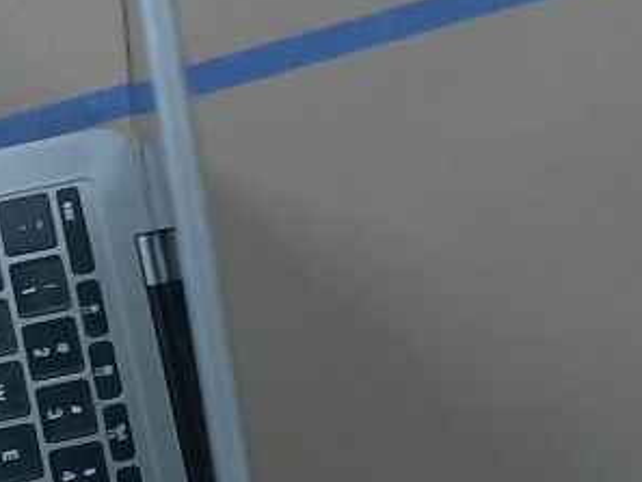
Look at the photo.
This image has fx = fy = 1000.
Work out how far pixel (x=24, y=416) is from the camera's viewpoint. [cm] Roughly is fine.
29 cm
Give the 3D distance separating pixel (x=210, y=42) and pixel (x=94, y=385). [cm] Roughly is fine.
11 cm
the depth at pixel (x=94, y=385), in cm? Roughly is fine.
29 cm
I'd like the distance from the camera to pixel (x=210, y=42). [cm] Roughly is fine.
32 cm
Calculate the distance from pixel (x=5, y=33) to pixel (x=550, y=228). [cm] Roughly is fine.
18 cm
